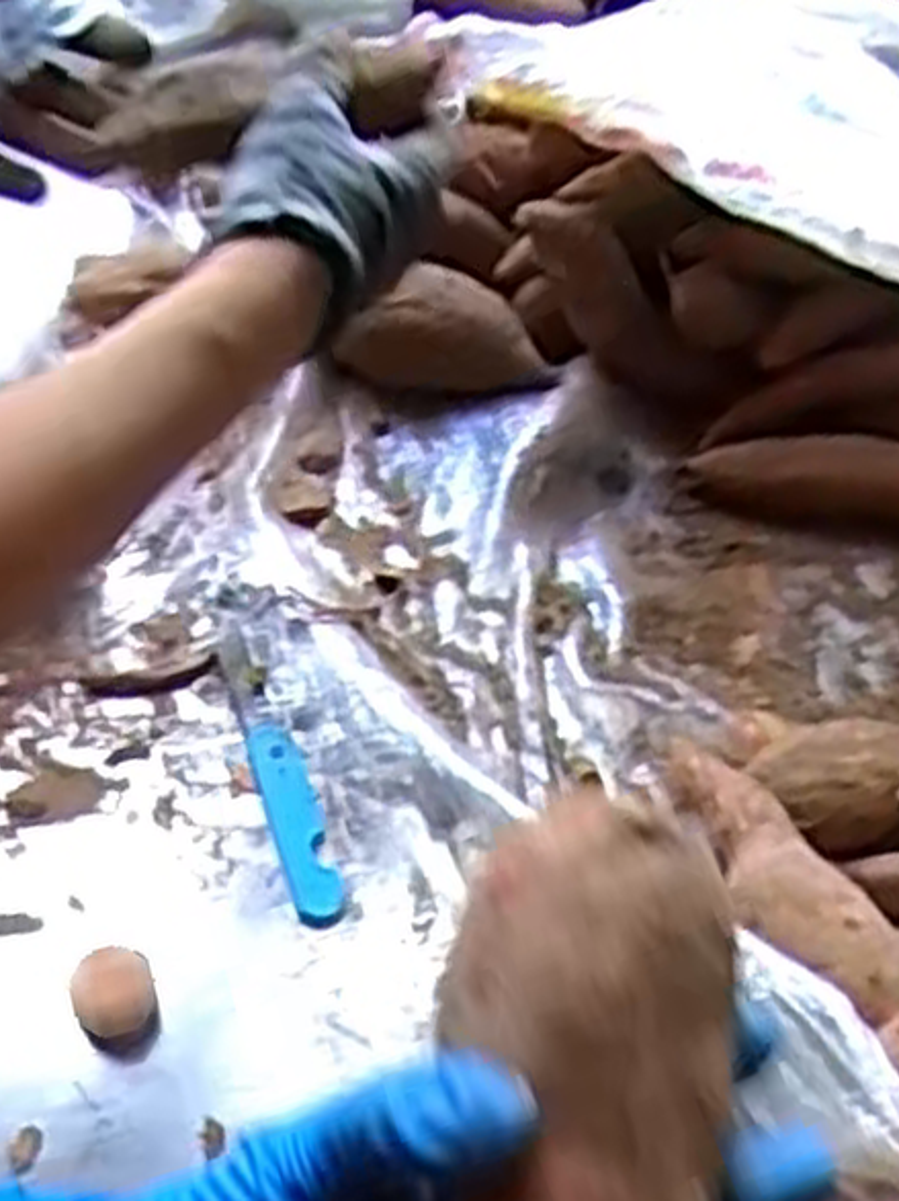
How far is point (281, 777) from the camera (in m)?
0.635
